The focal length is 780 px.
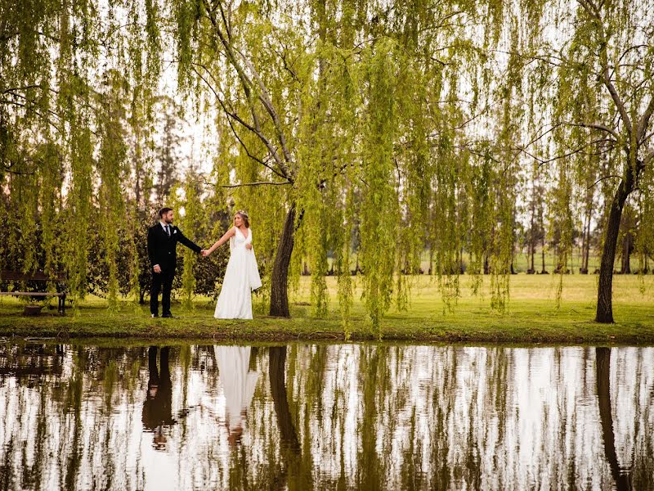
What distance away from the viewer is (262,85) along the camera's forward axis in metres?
16.8

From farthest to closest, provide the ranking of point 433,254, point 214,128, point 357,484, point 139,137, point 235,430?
point 214,128, point 433,254, point 139,137, point 235,430, point 357,484

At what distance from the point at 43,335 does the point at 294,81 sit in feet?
24.8

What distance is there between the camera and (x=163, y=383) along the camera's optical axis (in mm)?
9664

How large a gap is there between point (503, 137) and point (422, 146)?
2875mm

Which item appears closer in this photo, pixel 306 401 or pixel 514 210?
pixel 306 401

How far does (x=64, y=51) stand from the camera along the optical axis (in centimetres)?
1121

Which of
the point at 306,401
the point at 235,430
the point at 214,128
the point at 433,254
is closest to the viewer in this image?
the point at 235,430

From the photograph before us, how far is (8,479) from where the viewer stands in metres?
5.43

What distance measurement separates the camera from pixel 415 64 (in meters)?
13.5

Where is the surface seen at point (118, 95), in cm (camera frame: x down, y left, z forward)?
(-233, 323, 1213)

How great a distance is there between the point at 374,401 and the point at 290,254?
10.0m

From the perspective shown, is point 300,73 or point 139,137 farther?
point 300,73

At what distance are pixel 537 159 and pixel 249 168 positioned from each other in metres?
6.70

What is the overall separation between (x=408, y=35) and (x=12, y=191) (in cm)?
726

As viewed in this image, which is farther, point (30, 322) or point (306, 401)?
point (30, 322)

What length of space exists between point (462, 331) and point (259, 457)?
10.9m

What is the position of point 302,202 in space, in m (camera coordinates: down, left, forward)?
(-0.74, 0.43, 13.50)

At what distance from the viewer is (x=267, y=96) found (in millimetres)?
16838

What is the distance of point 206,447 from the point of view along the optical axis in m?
6.48

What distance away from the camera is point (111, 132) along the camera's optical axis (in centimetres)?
1194

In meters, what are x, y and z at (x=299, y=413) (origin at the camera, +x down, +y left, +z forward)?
(1.72, 0.28, 7.99)

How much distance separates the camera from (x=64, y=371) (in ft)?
34.0
